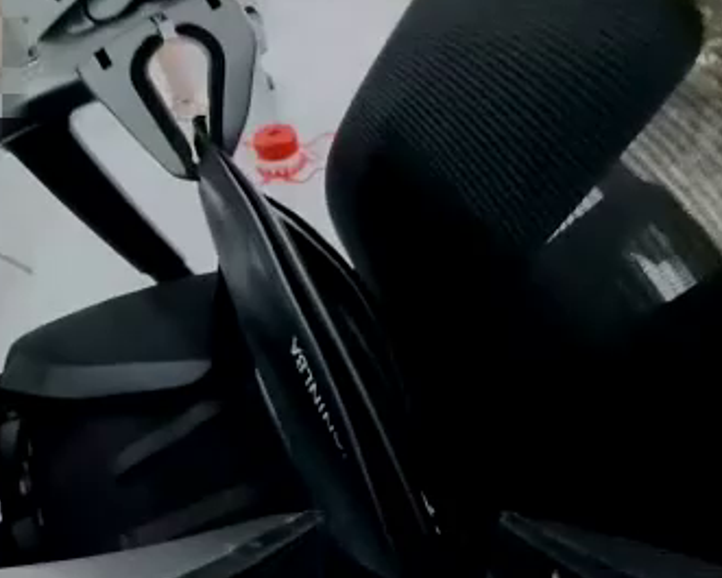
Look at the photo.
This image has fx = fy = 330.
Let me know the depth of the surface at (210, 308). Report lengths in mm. 347
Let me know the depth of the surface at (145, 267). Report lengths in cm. 36.6
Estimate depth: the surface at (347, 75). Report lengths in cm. 75.1
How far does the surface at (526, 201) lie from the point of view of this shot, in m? 0.132
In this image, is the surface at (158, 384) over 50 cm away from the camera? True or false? False
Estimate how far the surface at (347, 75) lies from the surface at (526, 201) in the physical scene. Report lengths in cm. 78.7
